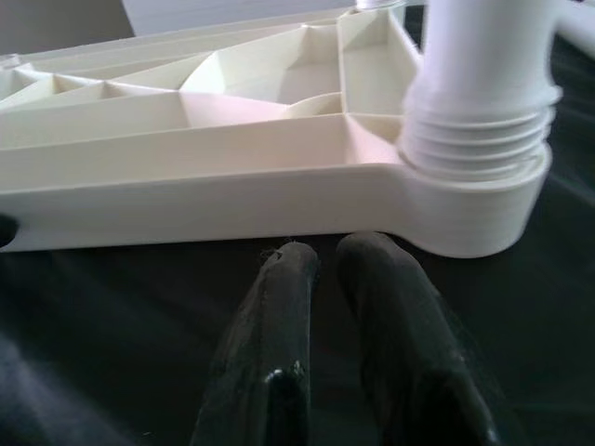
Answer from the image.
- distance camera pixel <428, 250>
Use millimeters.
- Roughly 146 millimeters
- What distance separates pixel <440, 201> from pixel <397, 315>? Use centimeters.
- Roughly 7.3 centimeters
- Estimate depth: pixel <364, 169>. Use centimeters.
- Roughly 13.1 centimeters
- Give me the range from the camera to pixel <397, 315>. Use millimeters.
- Roughly 65 millimeters
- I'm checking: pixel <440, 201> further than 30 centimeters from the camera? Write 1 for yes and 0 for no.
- 0
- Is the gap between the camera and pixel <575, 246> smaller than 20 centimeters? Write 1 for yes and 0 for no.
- 1
